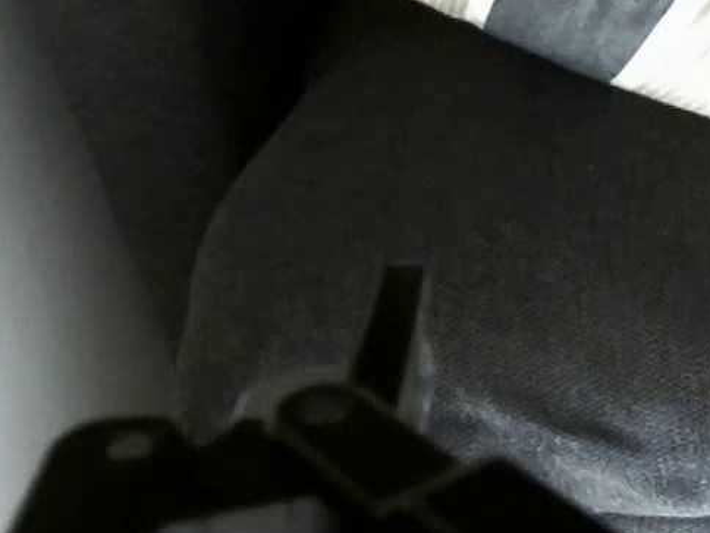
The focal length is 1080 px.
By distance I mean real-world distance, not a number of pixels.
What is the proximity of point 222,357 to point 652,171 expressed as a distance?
245 millimetres

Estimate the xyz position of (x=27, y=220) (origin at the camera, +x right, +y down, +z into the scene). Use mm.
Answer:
(-210, -31, 742)

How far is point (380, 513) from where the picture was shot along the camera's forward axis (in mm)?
97

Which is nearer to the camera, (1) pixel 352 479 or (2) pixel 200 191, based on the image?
(1) pixel 352 479

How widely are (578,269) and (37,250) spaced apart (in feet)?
1.309

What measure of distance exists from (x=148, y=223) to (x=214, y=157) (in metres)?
0.070

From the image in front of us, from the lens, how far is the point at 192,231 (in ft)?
2.339

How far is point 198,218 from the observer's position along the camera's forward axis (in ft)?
2.323

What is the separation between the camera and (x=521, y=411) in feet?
1.752

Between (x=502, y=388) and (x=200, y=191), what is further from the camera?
(x=200, y=191)

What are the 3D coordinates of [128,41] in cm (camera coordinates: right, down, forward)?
(-12.9, -13.1, 64.3)

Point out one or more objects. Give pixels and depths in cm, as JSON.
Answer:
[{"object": "dark couch", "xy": [681, 292], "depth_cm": 49.8}]

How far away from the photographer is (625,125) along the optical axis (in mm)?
513

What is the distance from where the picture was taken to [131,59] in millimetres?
649

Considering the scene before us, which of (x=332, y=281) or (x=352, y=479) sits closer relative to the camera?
(x=352, y=479)

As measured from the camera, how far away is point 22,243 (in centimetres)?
74.7

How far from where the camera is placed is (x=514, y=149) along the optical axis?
1.749 ft
